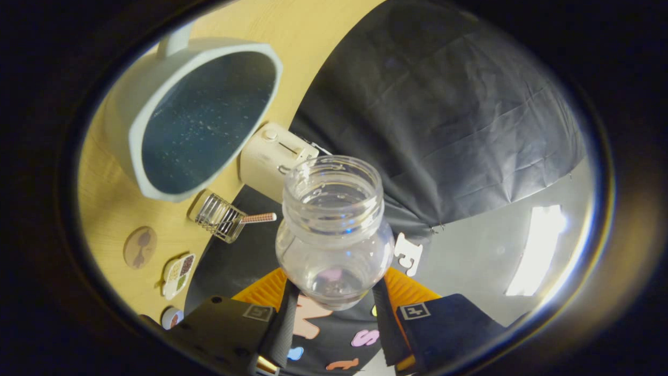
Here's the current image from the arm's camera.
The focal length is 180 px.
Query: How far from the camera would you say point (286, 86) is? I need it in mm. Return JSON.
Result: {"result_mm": 336}
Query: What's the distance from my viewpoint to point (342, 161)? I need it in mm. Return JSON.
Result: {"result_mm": 85}
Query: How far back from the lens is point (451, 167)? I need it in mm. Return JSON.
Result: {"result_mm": 865}
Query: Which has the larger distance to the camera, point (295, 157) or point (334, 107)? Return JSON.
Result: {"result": "point (334, 107)"}
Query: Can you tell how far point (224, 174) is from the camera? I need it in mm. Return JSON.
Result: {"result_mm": 353}
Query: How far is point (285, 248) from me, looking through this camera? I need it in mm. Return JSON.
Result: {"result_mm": 87}
